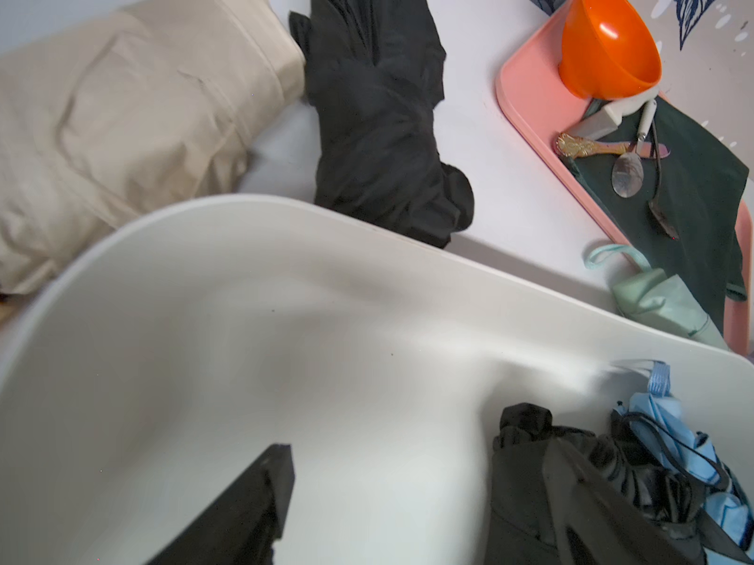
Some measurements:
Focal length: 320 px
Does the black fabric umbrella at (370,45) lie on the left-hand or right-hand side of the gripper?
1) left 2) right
1
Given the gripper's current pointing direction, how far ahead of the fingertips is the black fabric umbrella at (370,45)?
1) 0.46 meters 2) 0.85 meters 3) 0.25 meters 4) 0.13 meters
4
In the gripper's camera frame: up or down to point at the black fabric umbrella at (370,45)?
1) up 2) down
1
